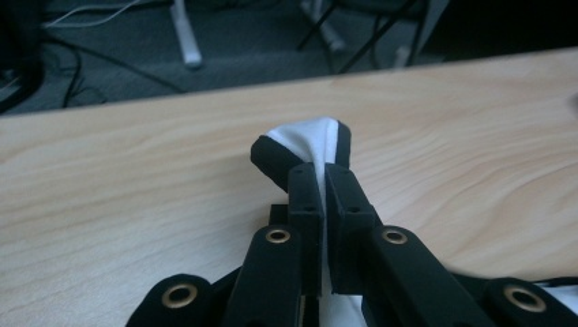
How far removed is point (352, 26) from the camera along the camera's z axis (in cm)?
171.3

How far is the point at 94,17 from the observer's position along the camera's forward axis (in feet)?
4.654

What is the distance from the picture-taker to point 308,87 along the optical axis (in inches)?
8.44

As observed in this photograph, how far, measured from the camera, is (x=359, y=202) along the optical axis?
7.9cm

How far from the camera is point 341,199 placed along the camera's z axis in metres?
0.080

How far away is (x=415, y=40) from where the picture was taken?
106.8 centimetres

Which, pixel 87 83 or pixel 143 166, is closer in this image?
pixel 143 166

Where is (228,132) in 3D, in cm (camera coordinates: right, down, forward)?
(-3.6, -1.9, 17.6)

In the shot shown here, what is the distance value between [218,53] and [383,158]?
53.96 inches

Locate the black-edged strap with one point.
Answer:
(307, 136)

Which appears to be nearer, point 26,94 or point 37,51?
point 26,94

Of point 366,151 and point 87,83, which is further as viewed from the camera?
point 87,83

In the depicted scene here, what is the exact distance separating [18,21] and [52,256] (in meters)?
1.338

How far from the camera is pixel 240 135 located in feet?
0.579

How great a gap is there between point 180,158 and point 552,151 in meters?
0.258

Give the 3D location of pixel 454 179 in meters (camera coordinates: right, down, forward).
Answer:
(0.103, 0.009, 0.183)

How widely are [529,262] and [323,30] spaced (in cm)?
167.0

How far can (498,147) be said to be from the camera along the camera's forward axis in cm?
20.8
